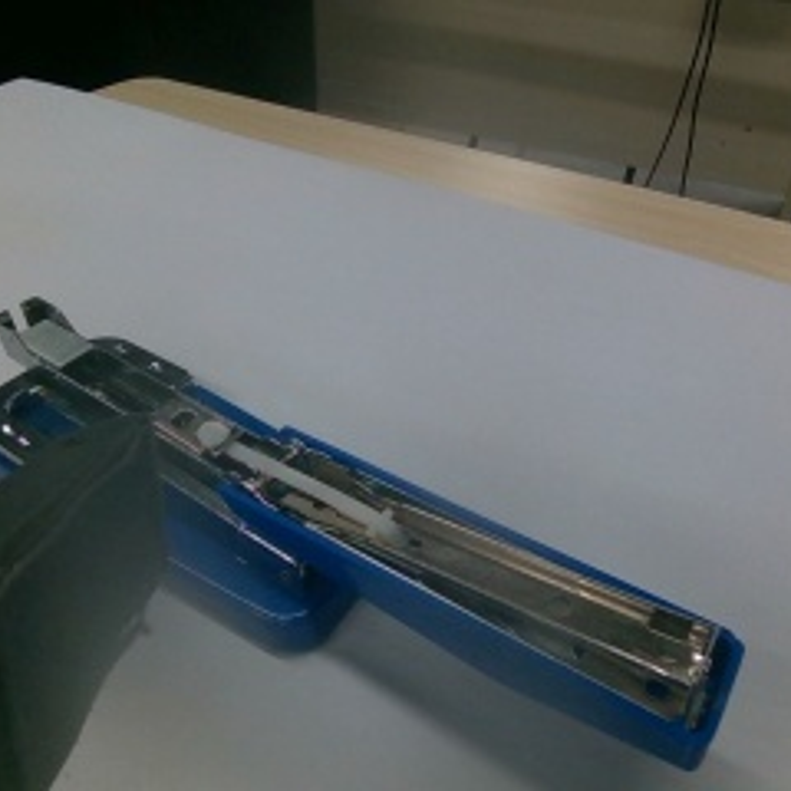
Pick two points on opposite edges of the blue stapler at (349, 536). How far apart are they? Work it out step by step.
True size ≈ 4.6 cm
Endpoints: (295, 650), (380, 472)
Apparent size = √((380 − 295)² + (650 − 472)²) = 197 px
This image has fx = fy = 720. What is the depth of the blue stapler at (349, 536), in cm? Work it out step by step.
Depth = focal length × true size ÷ apparent size = 720 × 4.6 ÷ 197 = 16.8 cm
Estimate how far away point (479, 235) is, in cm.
32.0
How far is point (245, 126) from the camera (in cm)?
48.4
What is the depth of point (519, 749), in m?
0.150
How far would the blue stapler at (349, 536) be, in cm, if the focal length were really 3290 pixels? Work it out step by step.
Depth = focal length × true size ÷ apparent size = 3290 × 4.6 ÷ 197 = 76.8 cm
